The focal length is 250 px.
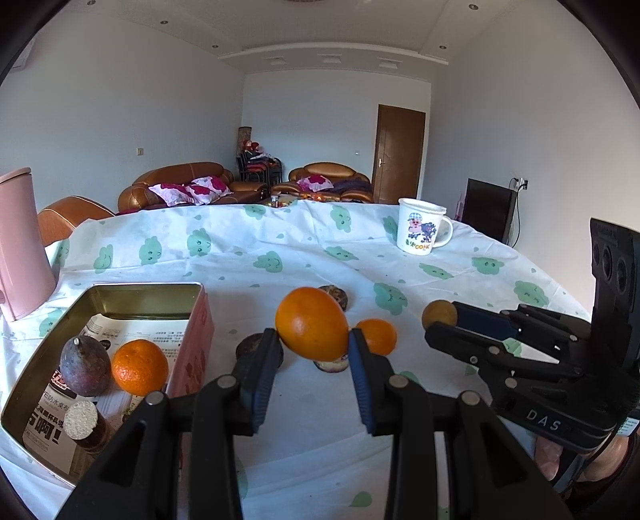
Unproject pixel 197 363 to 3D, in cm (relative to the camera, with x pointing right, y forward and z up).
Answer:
(-8.7, 16.1, -6.8)

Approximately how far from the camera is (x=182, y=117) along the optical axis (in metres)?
2.52

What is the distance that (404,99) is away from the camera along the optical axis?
3.35 m

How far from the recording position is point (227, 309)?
0.26 meters

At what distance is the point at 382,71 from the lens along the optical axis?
3099 millimetres

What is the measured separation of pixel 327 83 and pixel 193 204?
3347 mm

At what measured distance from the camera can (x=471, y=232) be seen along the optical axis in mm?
448

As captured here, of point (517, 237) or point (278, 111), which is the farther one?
point (278, 111)

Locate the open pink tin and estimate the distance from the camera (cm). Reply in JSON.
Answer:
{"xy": [190, 340], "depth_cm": 15.2}

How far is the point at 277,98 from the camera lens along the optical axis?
12.151 feet

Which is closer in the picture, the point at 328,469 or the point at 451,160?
the point at 328,469

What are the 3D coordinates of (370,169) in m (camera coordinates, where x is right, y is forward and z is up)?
(1.019, 4.019, 1.868)

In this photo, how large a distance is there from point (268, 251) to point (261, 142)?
4565 mm

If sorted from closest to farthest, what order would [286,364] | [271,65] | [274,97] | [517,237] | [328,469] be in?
[328,469] → [286,364] → [517,237] → [271,65] → [274,97]

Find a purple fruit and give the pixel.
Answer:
[85, 371]

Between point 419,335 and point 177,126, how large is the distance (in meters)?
3.63

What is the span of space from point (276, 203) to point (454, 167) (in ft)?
7.81

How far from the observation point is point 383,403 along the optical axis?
0.230 feet

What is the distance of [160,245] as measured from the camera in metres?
0.37
